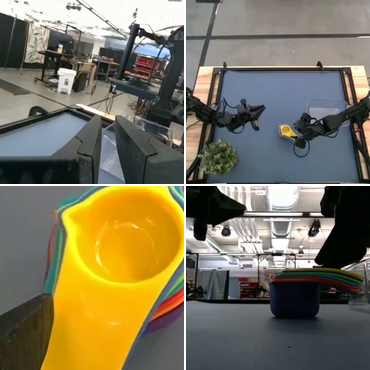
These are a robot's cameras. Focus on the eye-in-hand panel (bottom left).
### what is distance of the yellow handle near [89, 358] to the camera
11.4 cm

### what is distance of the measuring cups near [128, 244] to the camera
13.8 cm

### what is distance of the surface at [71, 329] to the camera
11.8 cm

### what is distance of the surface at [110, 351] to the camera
11.2 cm

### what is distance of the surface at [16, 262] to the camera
21.5 cm

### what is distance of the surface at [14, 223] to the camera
22.9 cm

